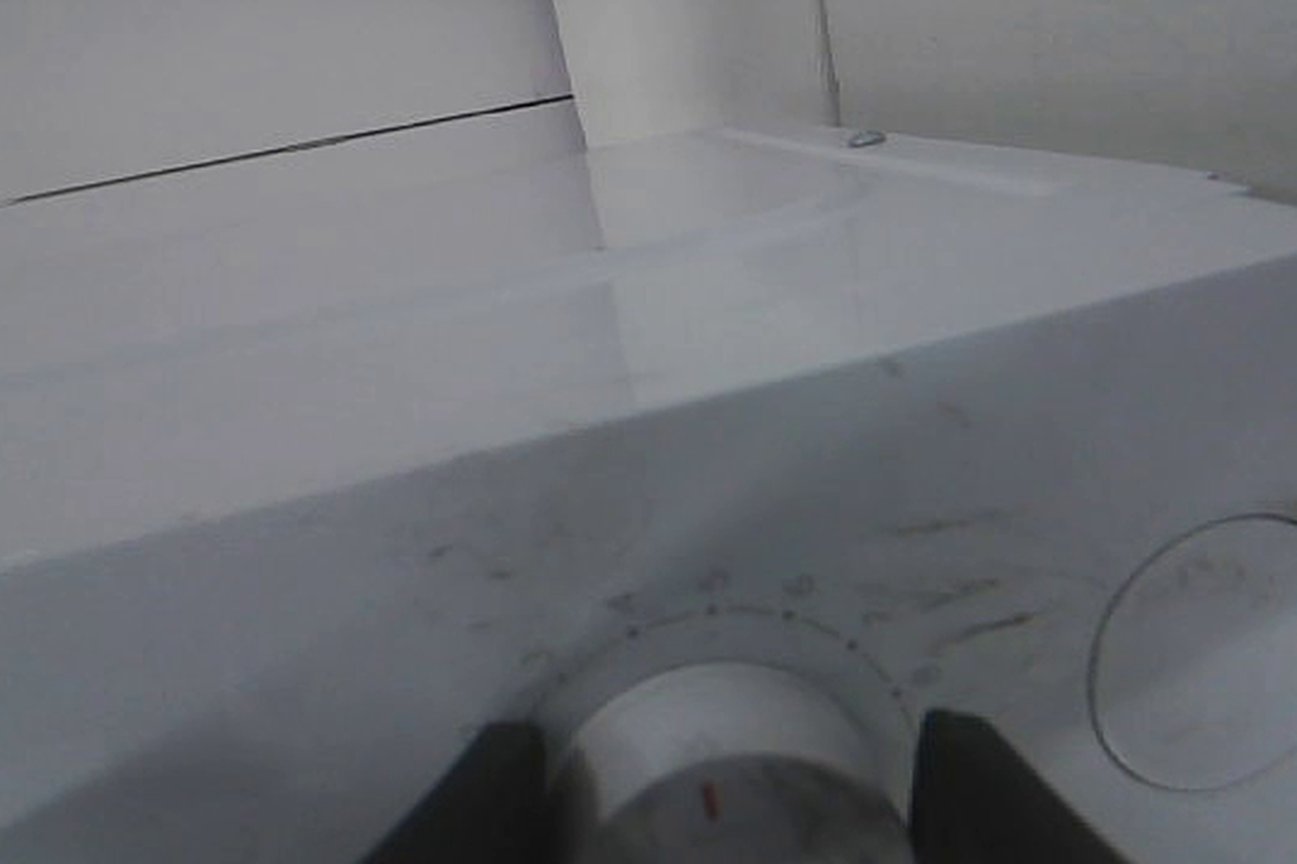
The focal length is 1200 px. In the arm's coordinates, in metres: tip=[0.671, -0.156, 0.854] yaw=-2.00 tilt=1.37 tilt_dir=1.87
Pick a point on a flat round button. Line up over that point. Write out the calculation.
Flat round button: pixel (1220, 654)
Spot straight below the gripper: (724, 803)
Offset right in the image ~ -0.005 m (measured in the arm's xy plane; from this camera angle, the point appears right of the landing spot)
Offset up in the image ~ -0.016 m (measured in the arm's xy plane; from this camera angle, the point appears above the landing spot)
Image right, in the arm's axes = (cos(yaw), sin(yaw)) = (cos(-2.00), sin(-2.00)) = (-0.416, -0.909)
Image up, in the arm's axes = (-sin(yaw), cos(yaw)) = (0.909, -0.416)
Move = offset right * image right + offset up * image up = -0.005 * (-0.416, -0.909) + (-0.016) * (0.909, -0.416) = (-0.012, 0.011) m
Target = tip + move = (0.671, -0.156) + (-0.012, 0.011) = (0.659, -0.145) m
Length of the move = sqrt((-0.012)**2 + 0.011**2) = 0.016 m
Lined up before moving (within 0.02 m)? 0.016 < 0.02, so yes
